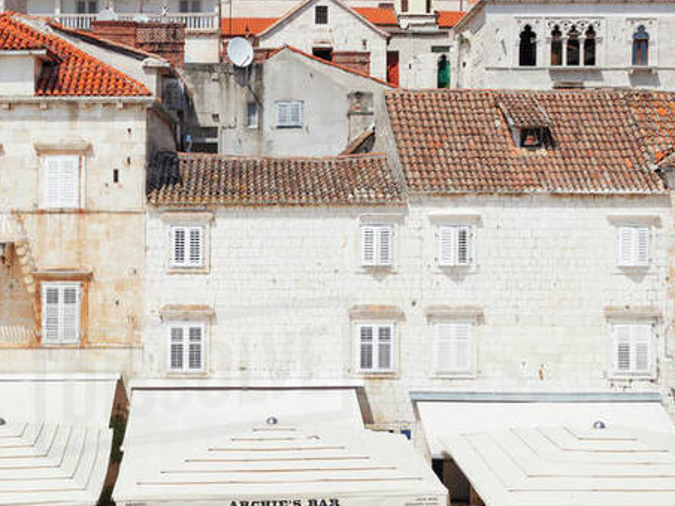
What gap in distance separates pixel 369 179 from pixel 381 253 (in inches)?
83.9

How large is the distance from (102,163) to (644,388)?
14096 mm

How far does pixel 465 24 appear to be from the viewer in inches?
2225

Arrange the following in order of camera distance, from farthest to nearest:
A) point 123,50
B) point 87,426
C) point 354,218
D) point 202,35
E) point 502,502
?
point 202,35
point 123,50
point 354,218
point 87,426
point 502,502

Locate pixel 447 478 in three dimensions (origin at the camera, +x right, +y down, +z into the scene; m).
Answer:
(2.59, 5.50, 26.45)

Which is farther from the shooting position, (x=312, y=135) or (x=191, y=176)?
(x=312, y=135)

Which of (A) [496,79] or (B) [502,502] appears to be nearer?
(B) [502,502]

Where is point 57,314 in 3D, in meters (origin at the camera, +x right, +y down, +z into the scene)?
(-6.89, 1.51, 25.34)

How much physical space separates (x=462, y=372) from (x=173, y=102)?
1845 centimetres

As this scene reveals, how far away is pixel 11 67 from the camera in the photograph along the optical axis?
25281 millimetres

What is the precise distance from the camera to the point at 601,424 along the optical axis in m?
20.0

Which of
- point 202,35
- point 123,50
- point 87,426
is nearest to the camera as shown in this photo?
point 87,426

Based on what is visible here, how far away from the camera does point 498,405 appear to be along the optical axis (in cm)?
2509

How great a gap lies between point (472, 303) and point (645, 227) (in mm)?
4486

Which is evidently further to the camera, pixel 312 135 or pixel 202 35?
pixel 202 35

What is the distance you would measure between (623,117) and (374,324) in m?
8.82

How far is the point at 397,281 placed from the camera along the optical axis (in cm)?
2599

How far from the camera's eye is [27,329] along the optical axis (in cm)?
2530

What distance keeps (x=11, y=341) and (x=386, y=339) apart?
9.17 m

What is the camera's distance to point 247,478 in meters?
17.7

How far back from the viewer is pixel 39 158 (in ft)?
83.1

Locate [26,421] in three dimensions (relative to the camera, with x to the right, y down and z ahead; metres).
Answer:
(-6.23, 3.39, 20.49)

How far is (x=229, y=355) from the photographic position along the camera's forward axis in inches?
1007
